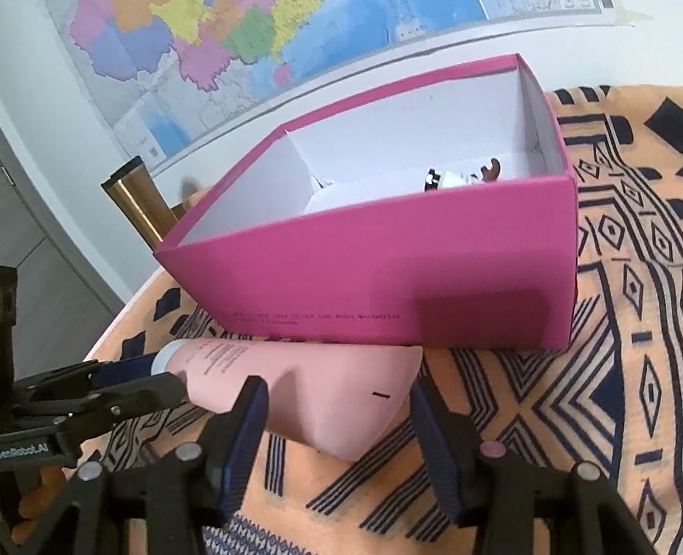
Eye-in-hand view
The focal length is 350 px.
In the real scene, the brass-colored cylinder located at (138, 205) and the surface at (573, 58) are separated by 62.9 cm, point to point.
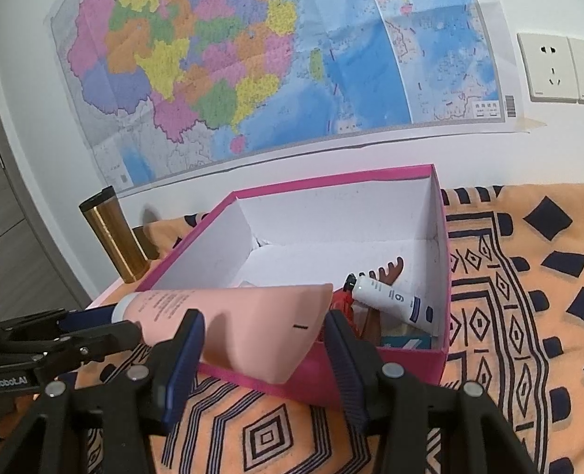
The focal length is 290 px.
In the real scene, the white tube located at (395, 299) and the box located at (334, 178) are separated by 17.3 cm, point to point.
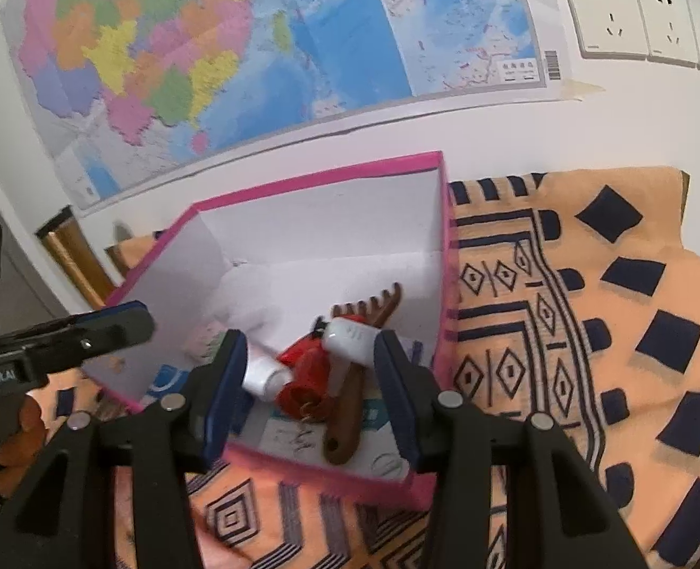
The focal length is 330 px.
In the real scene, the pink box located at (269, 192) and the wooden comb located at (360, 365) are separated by 19.7 cm, point to point.
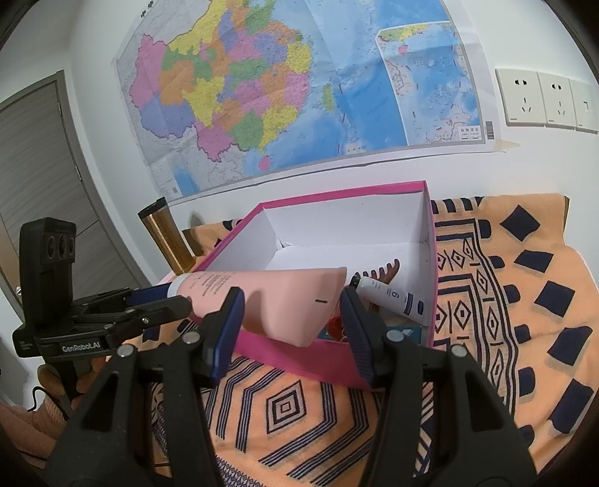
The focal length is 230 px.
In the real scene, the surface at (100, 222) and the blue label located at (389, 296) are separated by 153.2 cm, point to point.
